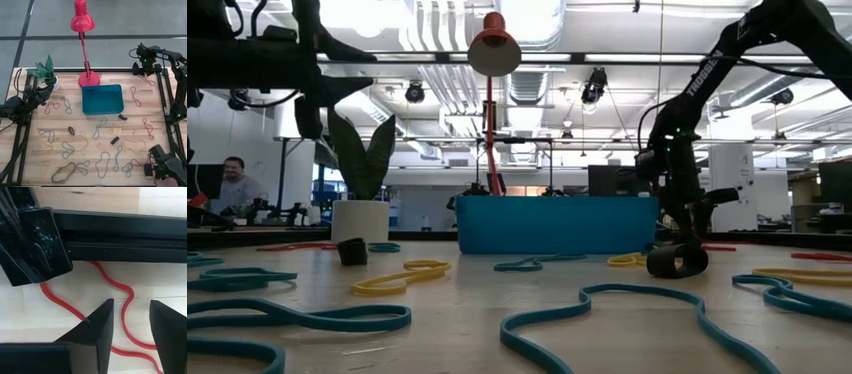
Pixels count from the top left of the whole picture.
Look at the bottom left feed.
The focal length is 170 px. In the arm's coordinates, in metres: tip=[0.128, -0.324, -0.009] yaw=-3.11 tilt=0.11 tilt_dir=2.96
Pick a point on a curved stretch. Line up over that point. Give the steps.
Curved stretch: pixel (130, 299)
Spot straight below the gripper: (133, 306)
Offset right in the picture ≈ -0.003 m
Offset up in the picture ≈ 0.006 m
Picture right, in the arm's axes = (cos(yaw), sin(yaw)) = (cos(-3.11), sin(-3.11)) = (-1.000, -0.032)
Picture up, in the arm's axes = (-sin(yaw), cos(yaw)) = (0.032, -1.000)
Move = offset right × picture right + offset up × picture up = -0.003 × (-1.000, -0.032) + 0.006 × (0.032, -1.000) = (0.003, -0.006) m
Target = tip + move = (0.128, -0.324) + (0.003, -0.006) = (0.131, -0.330) m
Length of the move = √(0.003² + (-0.006)²) = 0.007 m
Lined up already (within 0.02 m)? 0.007 < 0.02, so yes
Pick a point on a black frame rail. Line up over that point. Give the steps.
Black frame rail: pixel (161, 234)
Spot straight below the gripper: (133, 306)
Offset right in the picture ≈ 0.007 m
Offset up in the picture ≈ 0.050 m
Picture right, in the arm's axes = (cos(yaw), sin(yaw)) = (cos(-3.11), sin(-3.11)) = (-1.000, -0.032)
Picture up, in the arm's axes = (-sin(yaw), cos(yaw)) = (0.032, -1.000)
Move = offset right × picture right + offset up × picture up = 0.007 × (-1.000, -0.032) + 0.050 × (0.032, -1.000) = (-0.005, -0.050) m
Target = tip + move = (0.128, -0.324) + (-0.005, -0.050) = (0.123, -0.374) m
Length of the move = √((-0.005)² + (-0.050)²) = 0.050 m
Lined up already (within 0.02 m)? 0.050 ≥ 0.02, so no
